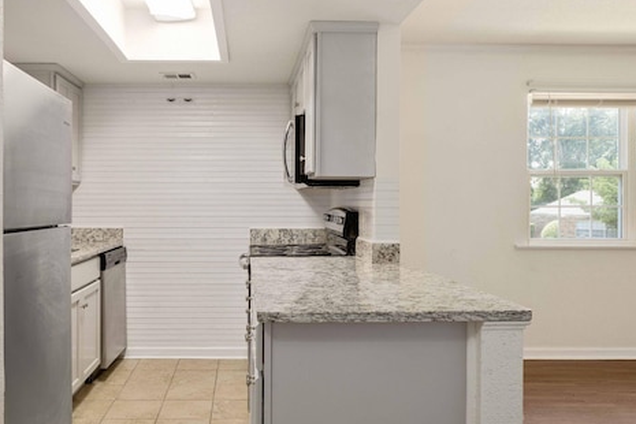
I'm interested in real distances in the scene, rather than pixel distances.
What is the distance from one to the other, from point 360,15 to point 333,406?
6.38 feet

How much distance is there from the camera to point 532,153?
444 centimetres

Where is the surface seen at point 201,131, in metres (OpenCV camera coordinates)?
(-0.92, -0.63, 4.50)

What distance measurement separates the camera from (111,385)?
3.80 m

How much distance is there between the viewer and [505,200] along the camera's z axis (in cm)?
436

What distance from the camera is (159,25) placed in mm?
3522

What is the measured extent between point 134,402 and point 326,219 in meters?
1.80

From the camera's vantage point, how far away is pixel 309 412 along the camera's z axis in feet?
5.79

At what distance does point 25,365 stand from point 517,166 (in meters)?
3.59

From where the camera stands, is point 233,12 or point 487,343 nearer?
point 487,343

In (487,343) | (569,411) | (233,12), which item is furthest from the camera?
(569,411)

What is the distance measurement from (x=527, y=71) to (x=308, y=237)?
210 centimetres

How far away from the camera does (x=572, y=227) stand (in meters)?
4.49

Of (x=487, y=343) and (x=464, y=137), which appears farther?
(x=464, y=137)

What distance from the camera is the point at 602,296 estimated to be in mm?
4414

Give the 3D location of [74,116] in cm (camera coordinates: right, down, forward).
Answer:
(-183, -71, 427)

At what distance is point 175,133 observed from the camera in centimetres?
450

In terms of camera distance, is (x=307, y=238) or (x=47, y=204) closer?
(x=47, y=204)

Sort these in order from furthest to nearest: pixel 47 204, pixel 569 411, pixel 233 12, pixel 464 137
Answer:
pixel 464 137 → pixel 569 411 → pixel 233 12 → pixel 47 204

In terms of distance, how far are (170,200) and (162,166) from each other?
0.91 feet

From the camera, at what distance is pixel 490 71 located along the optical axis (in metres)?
4.35

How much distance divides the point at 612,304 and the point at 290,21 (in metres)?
3.29

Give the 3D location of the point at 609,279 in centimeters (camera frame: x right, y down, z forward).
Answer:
(224, 52, 442)
